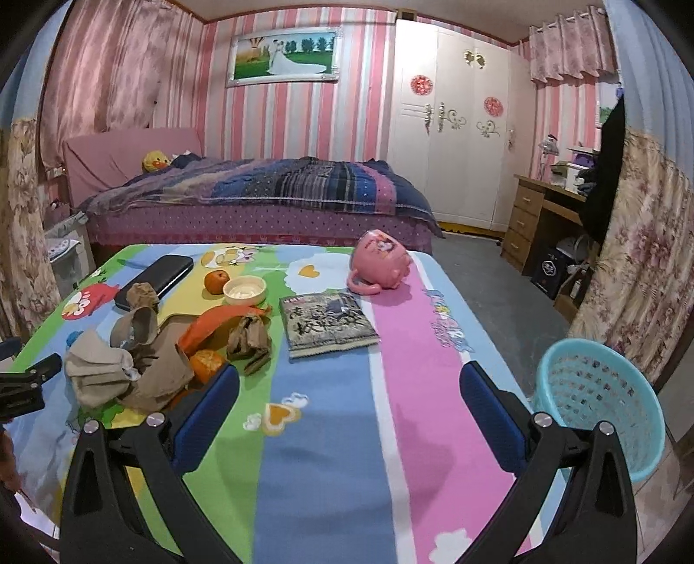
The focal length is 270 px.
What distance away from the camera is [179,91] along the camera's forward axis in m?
1.978

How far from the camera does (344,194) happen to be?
109.0 centimetres

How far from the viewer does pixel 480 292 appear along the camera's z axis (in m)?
1.472

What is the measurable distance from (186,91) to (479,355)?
143.33 inches

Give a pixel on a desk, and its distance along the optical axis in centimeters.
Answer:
[538, 217], 155.7 centimeters

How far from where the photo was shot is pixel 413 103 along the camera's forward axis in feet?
6.474

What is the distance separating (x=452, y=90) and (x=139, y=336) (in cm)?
278.3

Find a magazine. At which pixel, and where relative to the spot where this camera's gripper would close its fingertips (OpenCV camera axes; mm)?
[327, 323], offset (-24, 7, 170)

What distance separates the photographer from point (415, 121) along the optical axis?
205.5cm

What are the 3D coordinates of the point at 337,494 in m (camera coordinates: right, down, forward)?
(-0.007, 0.150, 0.148)

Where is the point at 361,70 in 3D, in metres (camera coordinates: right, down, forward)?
(0.146, -2.377, 2.272)

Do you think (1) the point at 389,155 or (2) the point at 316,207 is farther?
(1) the point at 389,155

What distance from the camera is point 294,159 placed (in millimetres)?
2419

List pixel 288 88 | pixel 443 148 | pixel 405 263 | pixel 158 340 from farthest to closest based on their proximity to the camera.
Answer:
pixel 288 88 > pixel 443 148 > pixel 405 263 > pixel 158 340

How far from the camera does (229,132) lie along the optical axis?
259.0 cm

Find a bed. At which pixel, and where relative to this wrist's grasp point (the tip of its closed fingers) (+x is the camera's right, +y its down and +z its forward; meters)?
[260,195], offset (-0.383, -0.427, 0.952)

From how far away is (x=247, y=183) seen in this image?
112.0cm

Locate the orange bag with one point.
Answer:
[217,321]

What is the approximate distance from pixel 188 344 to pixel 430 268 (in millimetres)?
407

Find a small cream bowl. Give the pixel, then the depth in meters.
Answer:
(245, 290), 0.358 meters

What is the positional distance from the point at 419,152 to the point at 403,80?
2.358 ft

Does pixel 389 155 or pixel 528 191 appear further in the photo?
pixel 389 155

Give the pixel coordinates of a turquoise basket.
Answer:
(603, 399)
